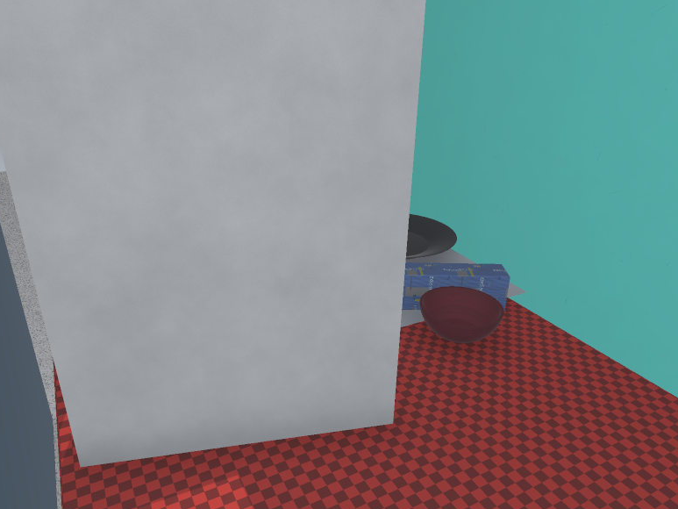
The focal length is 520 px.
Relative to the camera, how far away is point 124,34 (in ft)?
0.975

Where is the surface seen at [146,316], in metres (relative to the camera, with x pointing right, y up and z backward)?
(-0.138, -0.044, -0.370)

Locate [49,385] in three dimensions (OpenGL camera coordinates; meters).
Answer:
(-1.037, -0.470, -1.854)

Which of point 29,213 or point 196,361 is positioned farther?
point 196,361

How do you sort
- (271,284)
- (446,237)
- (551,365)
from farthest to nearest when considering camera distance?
(446,237)
(551,365)
(271,284)

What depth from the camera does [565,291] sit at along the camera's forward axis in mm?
1035

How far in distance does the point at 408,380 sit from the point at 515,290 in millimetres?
261

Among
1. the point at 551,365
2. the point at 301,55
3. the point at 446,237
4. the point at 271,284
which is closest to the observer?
the point at 301,55

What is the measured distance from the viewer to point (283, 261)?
1.232 feet

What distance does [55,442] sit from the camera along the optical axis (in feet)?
5.268

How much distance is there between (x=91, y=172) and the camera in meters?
0.324

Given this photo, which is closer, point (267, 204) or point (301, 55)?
point (301, 55)

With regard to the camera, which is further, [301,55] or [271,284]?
[271,284]

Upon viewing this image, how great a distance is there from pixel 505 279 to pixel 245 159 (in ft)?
1.322

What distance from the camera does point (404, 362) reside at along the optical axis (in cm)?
54.5

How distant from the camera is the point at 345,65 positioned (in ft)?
1.079

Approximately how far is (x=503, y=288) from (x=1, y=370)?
96.4cm

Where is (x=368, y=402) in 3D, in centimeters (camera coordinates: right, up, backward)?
(2.6, -12.8, -44.6)

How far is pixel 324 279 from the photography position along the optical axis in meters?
0.388

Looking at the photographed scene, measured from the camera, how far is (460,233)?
1290 millimetres

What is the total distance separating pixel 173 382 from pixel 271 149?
195 mm

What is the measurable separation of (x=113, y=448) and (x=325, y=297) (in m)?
0.208

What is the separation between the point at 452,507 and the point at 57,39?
1.320 feet
